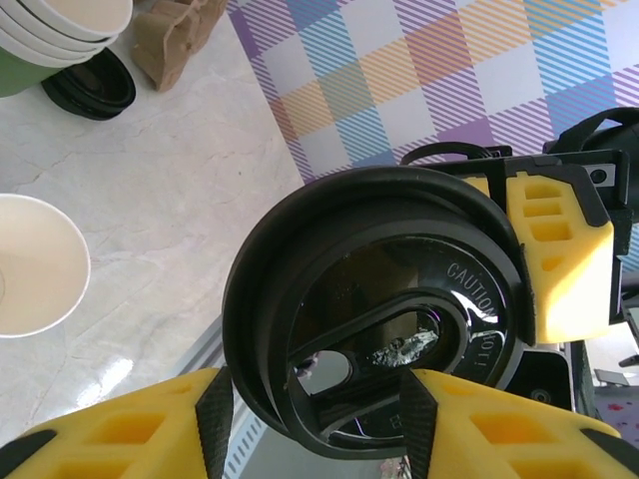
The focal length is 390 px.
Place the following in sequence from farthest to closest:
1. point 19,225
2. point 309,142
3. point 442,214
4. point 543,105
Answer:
point 309,142 > point 543,105 > point 19,225 > point 442,214

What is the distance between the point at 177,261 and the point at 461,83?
54.5cm

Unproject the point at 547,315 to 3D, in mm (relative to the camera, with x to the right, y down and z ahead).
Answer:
(60, 19, 100)

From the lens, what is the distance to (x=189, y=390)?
7.8 cm

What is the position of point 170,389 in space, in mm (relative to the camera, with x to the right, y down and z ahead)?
(-29, 30, 78)

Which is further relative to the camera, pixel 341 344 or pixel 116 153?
pixel 116 153

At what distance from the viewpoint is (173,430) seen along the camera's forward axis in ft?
0.209

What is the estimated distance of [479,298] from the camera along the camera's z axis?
0.345 feet

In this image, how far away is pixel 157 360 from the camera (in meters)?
0.423

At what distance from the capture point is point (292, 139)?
0.825 m

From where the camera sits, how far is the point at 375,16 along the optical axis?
663 millimetres

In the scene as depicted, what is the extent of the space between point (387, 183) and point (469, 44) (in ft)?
2.163

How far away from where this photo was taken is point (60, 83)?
1.177 feet

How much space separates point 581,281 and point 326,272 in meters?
0.070

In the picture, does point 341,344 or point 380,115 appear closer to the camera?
point 341,344

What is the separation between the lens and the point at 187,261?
0.486 meters

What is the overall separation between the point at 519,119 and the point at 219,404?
72.6cm

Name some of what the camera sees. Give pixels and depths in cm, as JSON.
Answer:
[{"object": "black lid", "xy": [379, 299], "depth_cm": 10.2}]
